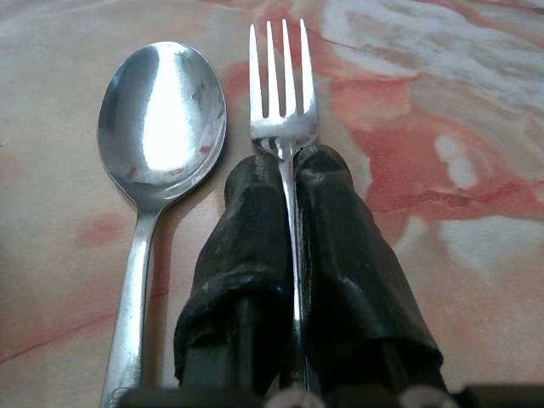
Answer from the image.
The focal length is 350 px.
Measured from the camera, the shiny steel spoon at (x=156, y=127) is 0.104 m away.
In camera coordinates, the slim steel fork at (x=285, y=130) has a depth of 0.123 m.
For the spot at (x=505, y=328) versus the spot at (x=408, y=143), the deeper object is the spot at (x=408, y=143).
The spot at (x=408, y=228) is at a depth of 0.106 m.
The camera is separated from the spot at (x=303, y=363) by 0.074 m.
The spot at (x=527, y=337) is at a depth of 0.088 m.
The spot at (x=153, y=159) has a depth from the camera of 0.102 m.
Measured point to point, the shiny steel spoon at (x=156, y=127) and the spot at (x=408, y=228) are 0.083 m apart.
